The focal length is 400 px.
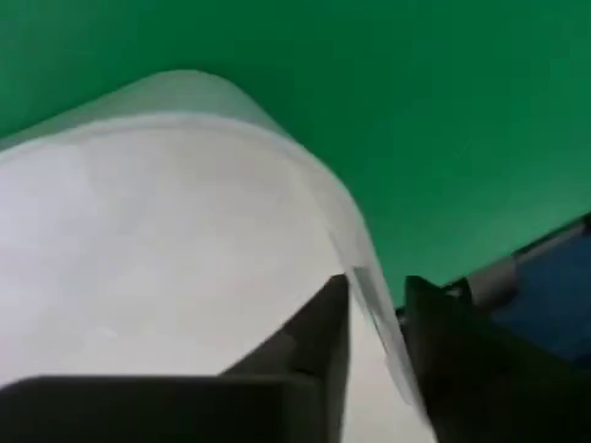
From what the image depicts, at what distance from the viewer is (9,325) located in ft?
0.463

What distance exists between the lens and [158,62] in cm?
11.5

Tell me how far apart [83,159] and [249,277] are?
65 millimetres

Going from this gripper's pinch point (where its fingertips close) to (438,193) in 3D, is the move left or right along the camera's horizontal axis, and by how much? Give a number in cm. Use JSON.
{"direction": "right", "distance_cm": 3.7}

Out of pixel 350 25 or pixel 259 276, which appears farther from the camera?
pixel 259 276

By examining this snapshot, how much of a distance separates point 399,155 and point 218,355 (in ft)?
0.357

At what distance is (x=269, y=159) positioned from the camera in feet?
0.414

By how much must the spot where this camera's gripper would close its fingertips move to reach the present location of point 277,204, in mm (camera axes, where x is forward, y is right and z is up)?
(27, -27, 26)

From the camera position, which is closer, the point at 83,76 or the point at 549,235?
the point at 83,76

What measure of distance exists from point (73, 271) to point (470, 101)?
148 millimetres

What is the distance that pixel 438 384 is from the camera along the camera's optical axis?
7.6cm

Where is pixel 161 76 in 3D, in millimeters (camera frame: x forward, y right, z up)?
(116, -37, 40)

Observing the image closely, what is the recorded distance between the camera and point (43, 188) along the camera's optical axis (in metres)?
0.119

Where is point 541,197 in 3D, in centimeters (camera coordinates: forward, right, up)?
(17.0, 11.2, 1.1)

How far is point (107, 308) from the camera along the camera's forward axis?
0.145 meters

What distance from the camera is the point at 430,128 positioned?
142 millimetres

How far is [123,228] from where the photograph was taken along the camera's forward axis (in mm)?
130

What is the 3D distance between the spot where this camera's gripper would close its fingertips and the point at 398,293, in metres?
0.080

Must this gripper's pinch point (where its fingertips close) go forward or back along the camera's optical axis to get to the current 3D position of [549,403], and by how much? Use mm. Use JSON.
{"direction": "back", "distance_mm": 67}

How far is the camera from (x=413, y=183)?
0.153m

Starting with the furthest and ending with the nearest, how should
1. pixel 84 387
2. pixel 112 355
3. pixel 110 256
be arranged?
pixel 112 355 > pixel 110 256 > pixel 84 387

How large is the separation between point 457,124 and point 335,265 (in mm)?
70

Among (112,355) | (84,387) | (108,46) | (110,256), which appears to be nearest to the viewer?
(84,387)

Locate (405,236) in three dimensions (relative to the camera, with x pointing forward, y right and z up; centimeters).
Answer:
(16.5, 4.7, -0.7)

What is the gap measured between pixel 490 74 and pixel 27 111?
145mm

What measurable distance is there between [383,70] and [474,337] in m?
0.094

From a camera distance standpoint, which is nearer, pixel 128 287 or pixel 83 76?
pixel 83 76
